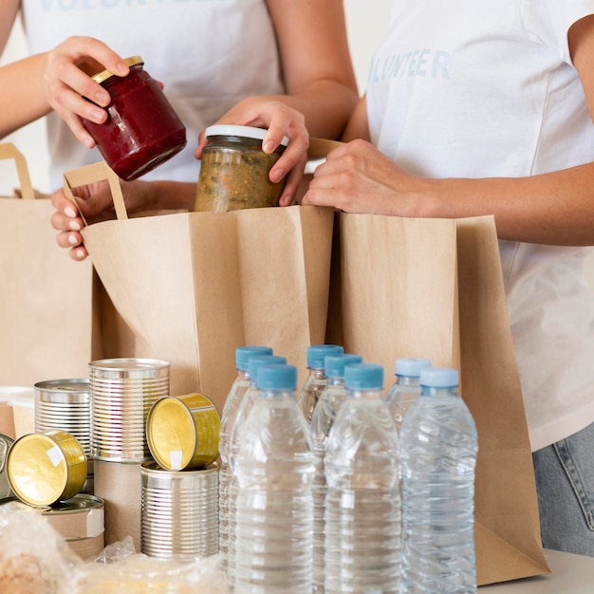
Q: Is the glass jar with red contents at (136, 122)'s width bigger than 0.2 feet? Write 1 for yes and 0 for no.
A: 1
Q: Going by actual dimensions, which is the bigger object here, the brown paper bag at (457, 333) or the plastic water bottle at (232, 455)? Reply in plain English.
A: The brown paper bag is the larger one.
